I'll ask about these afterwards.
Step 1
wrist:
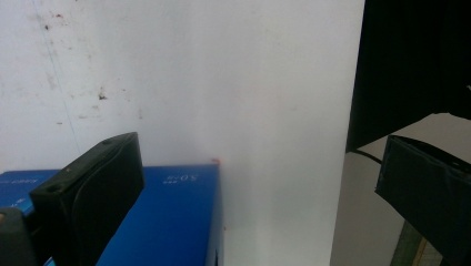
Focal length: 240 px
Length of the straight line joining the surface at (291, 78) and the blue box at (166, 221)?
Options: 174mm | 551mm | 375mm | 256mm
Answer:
174mm
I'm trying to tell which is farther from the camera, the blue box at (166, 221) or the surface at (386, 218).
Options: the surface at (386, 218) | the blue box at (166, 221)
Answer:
the surface at (386, 218)
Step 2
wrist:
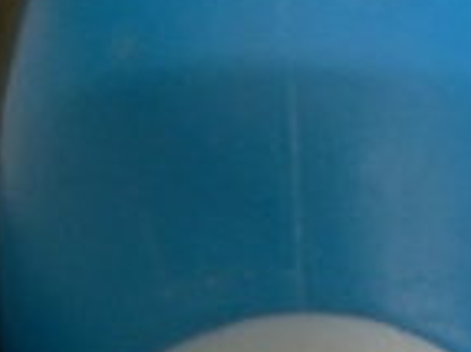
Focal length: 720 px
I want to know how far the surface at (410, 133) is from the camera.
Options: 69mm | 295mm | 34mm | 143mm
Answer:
69mm
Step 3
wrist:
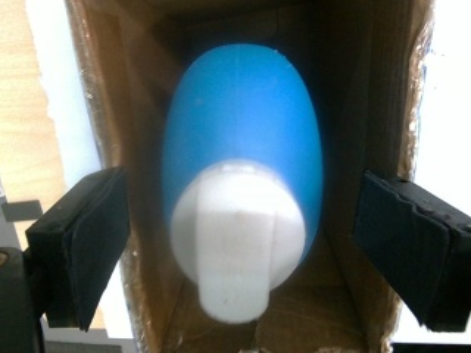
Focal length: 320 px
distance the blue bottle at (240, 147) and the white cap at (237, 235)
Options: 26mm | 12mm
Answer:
26mm
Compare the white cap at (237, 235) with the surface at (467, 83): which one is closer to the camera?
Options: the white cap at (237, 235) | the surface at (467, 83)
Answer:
the white cap at (237, 235)
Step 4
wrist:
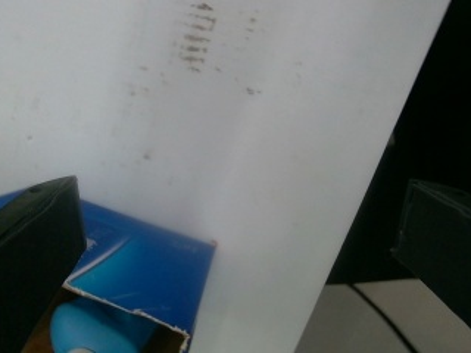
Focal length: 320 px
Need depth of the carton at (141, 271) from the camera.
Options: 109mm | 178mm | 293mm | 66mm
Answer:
293mm
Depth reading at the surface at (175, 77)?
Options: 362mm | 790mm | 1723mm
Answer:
362mm
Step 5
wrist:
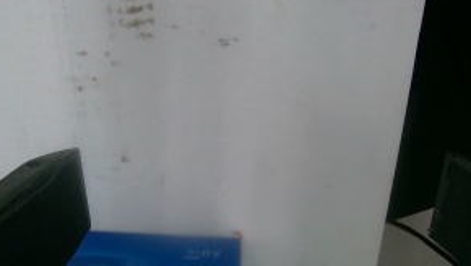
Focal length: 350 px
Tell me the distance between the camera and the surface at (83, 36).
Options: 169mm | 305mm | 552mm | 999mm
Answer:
305mm
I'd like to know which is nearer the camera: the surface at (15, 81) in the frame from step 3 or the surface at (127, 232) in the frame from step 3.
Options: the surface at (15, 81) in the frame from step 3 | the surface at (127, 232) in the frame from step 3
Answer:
the surface at (127, 232) in the frame from step 3
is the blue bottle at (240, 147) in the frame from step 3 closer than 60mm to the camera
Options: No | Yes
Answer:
No
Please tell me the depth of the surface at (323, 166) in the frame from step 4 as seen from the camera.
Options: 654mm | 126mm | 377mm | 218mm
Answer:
377mm
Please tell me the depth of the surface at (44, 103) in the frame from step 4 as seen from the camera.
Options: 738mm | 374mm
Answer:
374mm
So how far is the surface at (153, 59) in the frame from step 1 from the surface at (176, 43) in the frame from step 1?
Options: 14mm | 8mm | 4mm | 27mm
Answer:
27mm
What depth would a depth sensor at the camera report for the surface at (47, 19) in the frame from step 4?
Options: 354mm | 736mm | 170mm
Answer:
354mm
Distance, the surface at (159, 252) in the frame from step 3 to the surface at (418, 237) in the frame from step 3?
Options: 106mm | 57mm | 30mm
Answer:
106mm
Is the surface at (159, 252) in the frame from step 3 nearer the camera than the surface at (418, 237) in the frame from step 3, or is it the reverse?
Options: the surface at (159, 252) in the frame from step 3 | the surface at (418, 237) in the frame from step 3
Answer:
the surface at (418, 237) in the frame from step 3
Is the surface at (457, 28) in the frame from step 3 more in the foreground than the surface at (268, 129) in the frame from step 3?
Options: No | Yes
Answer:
No
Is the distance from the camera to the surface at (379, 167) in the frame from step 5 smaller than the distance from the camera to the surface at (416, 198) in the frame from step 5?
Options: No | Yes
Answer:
Yes
